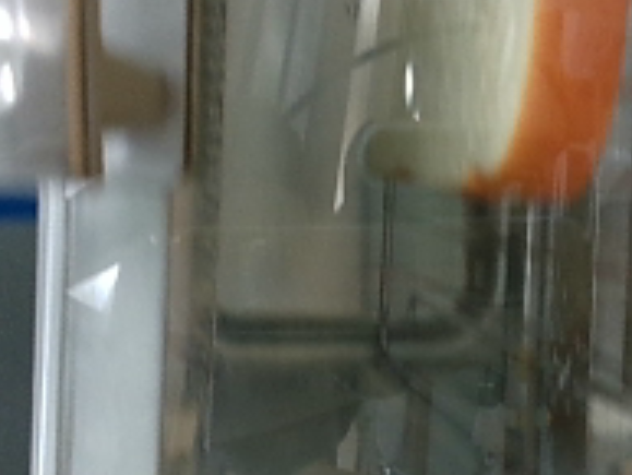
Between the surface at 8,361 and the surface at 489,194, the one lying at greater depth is the surface at 8,361.
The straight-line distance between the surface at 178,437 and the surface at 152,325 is 2.2 centimeters.
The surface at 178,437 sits 19.2 centimeters from the camera.
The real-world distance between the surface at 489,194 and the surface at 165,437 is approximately 9.0 centimeters.
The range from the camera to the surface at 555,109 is 19.8 centimeters.
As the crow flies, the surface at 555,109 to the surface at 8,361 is 45.7 centimeters.
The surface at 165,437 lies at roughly 18.9 centimeters from the camera.
